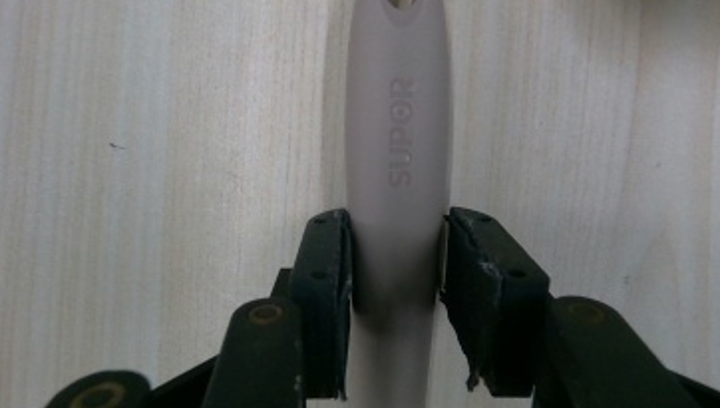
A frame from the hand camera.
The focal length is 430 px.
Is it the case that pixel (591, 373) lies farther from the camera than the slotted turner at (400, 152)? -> nope
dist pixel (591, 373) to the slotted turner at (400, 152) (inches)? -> Estimated: 2.2 inches.
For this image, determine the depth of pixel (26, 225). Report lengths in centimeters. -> It's about 11.1 centimeters away.
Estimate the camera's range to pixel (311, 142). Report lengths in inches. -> Estimated at 4.3 inches.
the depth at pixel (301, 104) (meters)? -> Depth: 0.110 meters.
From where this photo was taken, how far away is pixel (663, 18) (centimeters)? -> Estimated at 10.9 centimeters.
